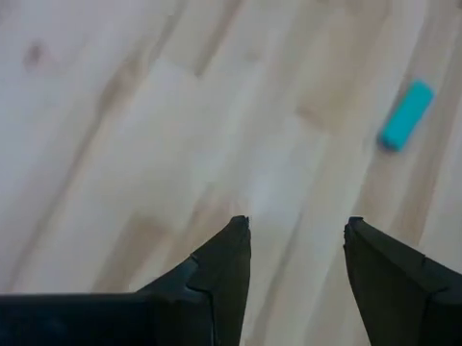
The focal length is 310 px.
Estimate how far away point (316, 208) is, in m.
0.287
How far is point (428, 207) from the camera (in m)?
0.311
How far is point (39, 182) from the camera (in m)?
0.243
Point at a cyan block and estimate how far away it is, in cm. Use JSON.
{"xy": [407, 114], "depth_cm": 30.3}
